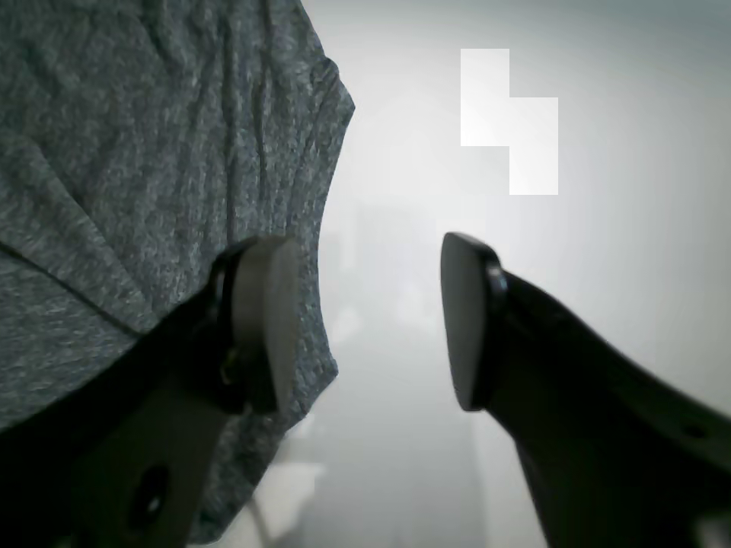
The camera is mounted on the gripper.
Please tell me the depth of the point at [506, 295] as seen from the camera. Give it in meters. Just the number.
0.084
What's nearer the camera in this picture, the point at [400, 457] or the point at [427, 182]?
point at [400, 457]
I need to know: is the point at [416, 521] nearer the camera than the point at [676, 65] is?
yes
